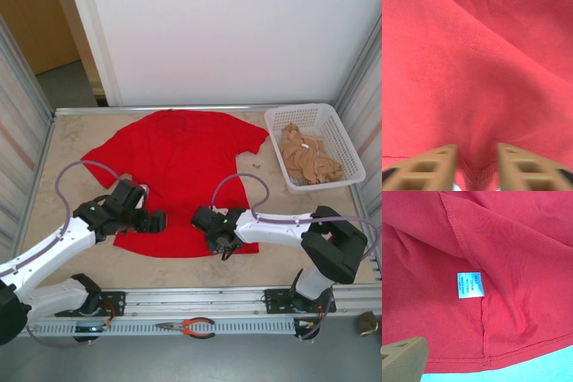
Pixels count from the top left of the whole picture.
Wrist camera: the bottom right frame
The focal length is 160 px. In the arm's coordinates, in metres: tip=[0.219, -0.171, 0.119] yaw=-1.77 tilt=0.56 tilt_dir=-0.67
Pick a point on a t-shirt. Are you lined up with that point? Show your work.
T-shirt: pixel (539, 262)
Going straight down, the gripper lands at: (475, 315)
Error right in the picture ≈ 0.088 m
Error up in the picture ≈ 0.071 m
Picture right, in the arm's axes = (cos(yaw), sin(yaw)) = (cos(-1.77), sin(-1.77)) = (-0.198, -0.980)
Picture up, in the arm's axes = (-sin(yaw), cos(yaw)) = (0.980, -0.198)
Move = error right × picture right + error up × picture up = 0.088 × (-0.198, -0.980) + 0.071 × (0.980, -0.198) = (0.052, -0.100) m
Goal = tip + move = (0.219, -0.171) + (0.052, -0.100) = (0.271, -0.271) m
Length of the move = √(0.052² + (-0.100)²) = 0.113 m
Lined up (within 0.02 m)? 0.113 ≥ 0.02, so no
